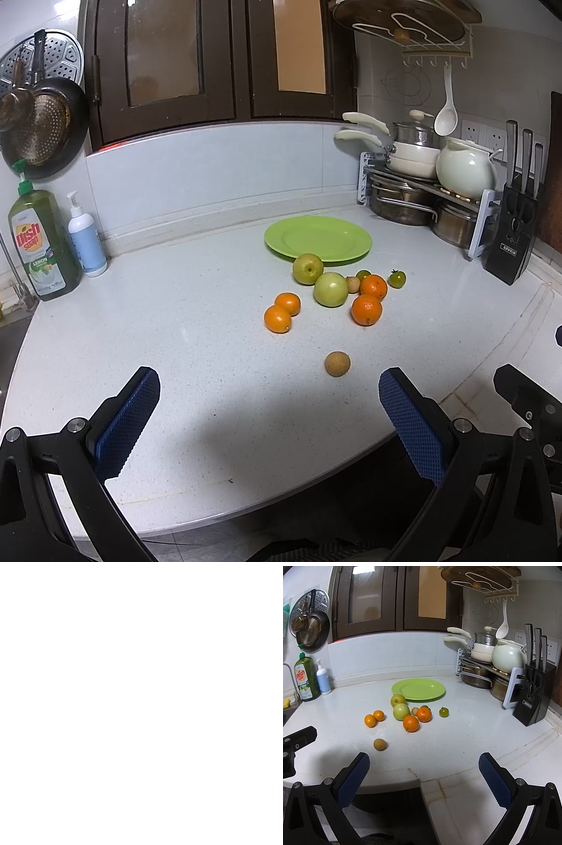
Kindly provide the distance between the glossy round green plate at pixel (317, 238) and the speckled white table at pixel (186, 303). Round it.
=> Roughly 0.32 metres.
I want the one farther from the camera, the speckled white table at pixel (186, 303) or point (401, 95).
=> Point (401, 95) lies farther out.
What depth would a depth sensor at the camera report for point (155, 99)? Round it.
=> Estimated at 0.48 metres.
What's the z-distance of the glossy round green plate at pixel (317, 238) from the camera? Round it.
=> Somewhere near 0.57 metres.
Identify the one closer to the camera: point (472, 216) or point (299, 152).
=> The nearer one is point (472, 216).
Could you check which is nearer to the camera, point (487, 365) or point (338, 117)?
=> Point (487, 365) is nearer the lens.
